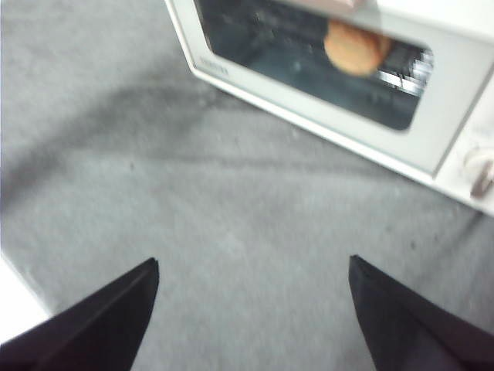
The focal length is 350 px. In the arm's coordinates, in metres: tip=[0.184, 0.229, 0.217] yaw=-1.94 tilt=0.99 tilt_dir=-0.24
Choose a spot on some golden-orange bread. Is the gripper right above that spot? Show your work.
Golden-orange bread: pixel (356, 50)
Spot straight below the gripper: (297, 358)
Error right in the image: about 0.068 m
Error up in the image: about 0.191 m
Image right, in the arm's axes = (cos(yaw), sin(yaw)) = (cos(-1.94), sin(-1.94)) = (-0.361, -0.933)
Image up, in the arm's axes = (-sin(yaw), cos(yaw)) = (0.933, -0.361)
Move = error right * image right + error up * image up = 0.068 * (-0.361, -0.933) + 0.191 * (0.933, -0.361) = (0.154, -0.132) m
New position = tip + move = (0.184, 0.229) + (0.154, -0.132) = (0.338, 0.097) m
Length of the move = sqrt(0.154^2 + (-0.132)^2) = 0.203 m
Lined up (within 0.02 m)? 0.203 >= 0.02, so no
